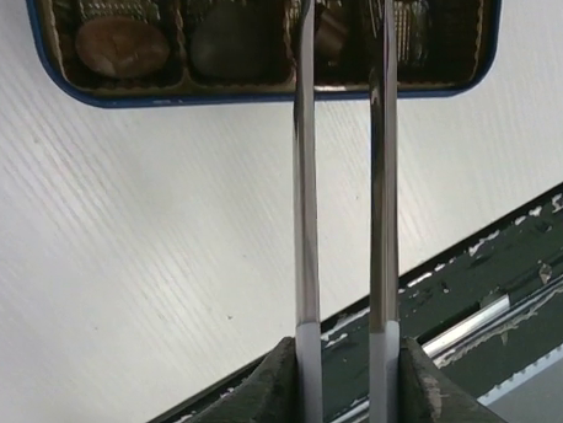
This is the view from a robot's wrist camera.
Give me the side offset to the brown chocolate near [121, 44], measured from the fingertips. About 9 cm to the left, I think.
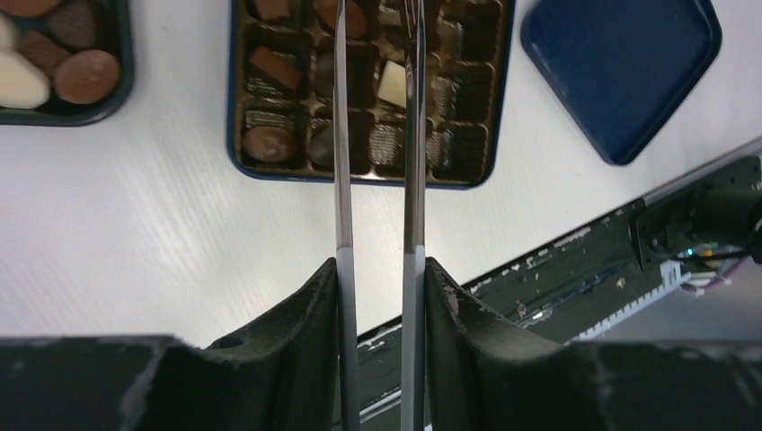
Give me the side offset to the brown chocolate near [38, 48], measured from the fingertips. About 20 cm to the left, I think.
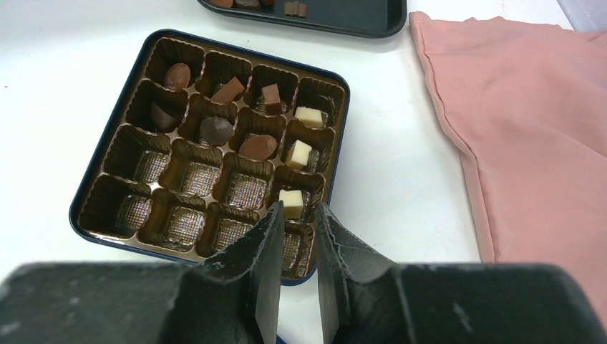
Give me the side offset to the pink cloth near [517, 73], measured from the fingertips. About 24 cm to the right, I think.
